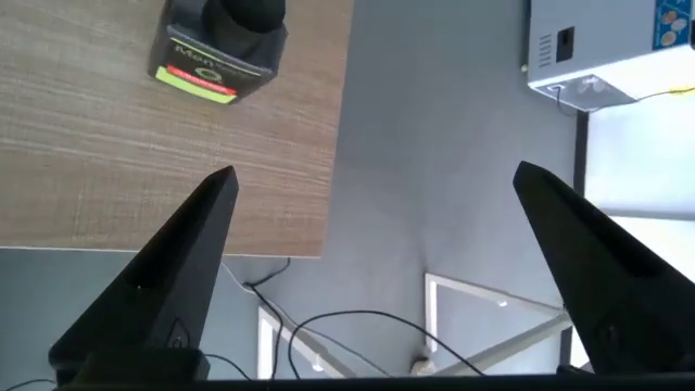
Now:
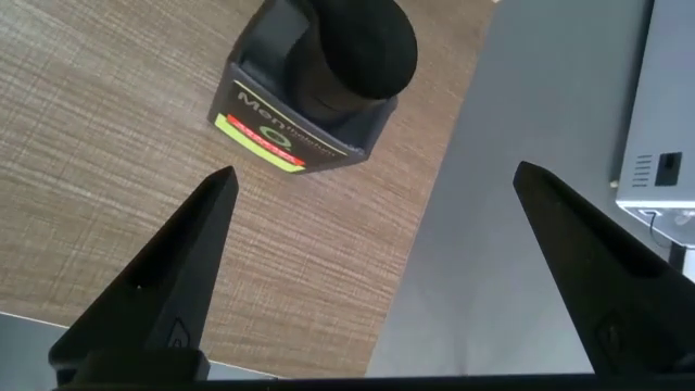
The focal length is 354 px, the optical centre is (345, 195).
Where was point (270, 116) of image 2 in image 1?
[202, 59]
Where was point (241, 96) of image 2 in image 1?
[177, 48]
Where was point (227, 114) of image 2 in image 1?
[167, 66]
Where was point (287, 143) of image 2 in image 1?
[218, 77]
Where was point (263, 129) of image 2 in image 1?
[198, 70]
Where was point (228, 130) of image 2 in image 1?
[169, 80]
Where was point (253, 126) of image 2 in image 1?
[190, 70]
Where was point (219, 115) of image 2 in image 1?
[160, 68]
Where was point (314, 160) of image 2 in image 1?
[240, 86]
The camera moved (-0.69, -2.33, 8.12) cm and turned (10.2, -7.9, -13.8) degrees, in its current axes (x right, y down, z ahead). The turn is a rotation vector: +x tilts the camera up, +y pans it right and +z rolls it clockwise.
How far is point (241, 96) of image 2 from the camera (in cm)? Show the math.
Same point in image 1: (177, 48)
Lens distortion: small
Corrected for the turn = (177, 48) rotated by (-10.2, 7.9, 13.8) degrees = (269, 96)
Disparity in x = 269 - 241 = 28 px
Pixels from centre = 269 - 345 = -76 px
Depth = (focal length · move right - pixels from centre · move ahead) / disparity = (354 · (-0.69) - (-76) · 8.12) / 28 = (-244.26 - (-617.12)) / 28 = 372.86 / 28 = 13.3 cm
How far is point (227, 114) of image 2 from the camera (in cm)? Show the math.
Same point in image 1: (167, 66)
Lens distortion: small
Corrected for the turn = (167, 66) rotated by (-10.2, 7.9, 13.8) degrees = (256, 109)
Disparity in x = 256 - 227 = 29 px
Pixels from centre = 256 - 345 = -89 px
Depth = (focal length · move right - pixels from centre · move ahead) / disparity = (354 · (-0.69) - (-89) · 8.12) / 29 = (-244.26 - (-722.68)) / 29 = 478.42 / 29 = 16.5 cm
